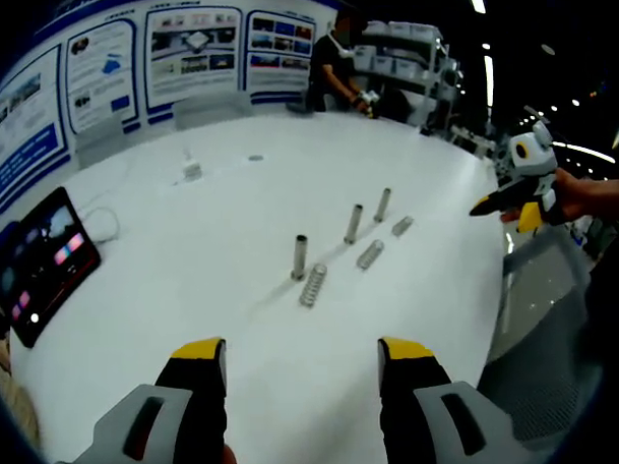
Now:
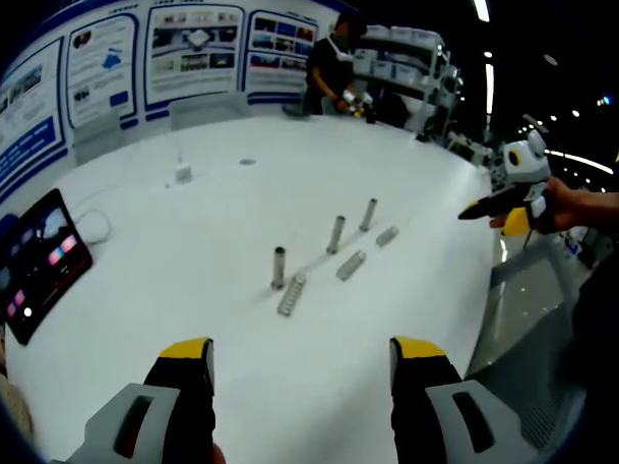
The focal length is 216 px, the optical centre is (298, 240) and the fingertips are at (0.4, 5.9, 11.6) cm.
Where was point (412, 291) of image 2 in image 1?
[429, 280]
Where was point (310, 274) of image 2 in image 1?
[329, 264]
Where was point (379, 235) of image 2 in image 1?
[394, 225]
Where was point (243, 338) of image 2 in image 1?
[263, 331]
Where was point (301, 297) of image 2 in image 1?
[323, 287]
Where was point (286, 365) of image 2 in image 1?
[309, 358]
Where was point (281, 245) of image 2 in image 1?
[301, 234]
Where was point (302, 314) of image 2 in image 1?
[323, 306]
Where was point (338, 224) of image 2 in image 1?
[356, 213]
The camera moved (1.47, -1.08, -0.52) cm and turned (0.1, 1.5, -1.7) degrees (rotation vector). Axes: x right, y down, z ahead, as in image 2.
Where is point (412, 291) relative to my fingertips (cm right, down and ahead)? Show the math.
In image 1: (429, 280)
Lens distortion: too large to triangulate
Depth ≈ 26.1 cm
Right of the camera ≈ 15.6 cm
Down from the camera ≈ 7.0 cm
Offset = (right, down, depth) − fingertips = (15.6, 7.0, 26.1) − (0.4, 5.9, 11.6) = (15.2, 1.1, 14.5) cm
Would the fingertips close on that exact spot? no
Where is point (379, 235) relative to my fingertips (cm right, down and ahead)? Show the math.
In image 1: (394, 225)
Lens distortion: small
With the camera's turn undone = (394, 225) rotated by (-0.1, -1.5, 1.7) degrees = (388, 228)
Disparity in x = 388 − 379 = 9 px, too small to triangulate
Depth ≈ 33.1 cm
Right of the camera ≈ 13.1 cm
Down from the camera ≈ -0.8 cm
Offset = (right, down, depth) − fingertips = (13.1, -0.8, 33.1) − (0.4, 5.9, 11.6) = (12.7, -6.7, 21.5) cm
Would the fingertips close on that exact spot? no
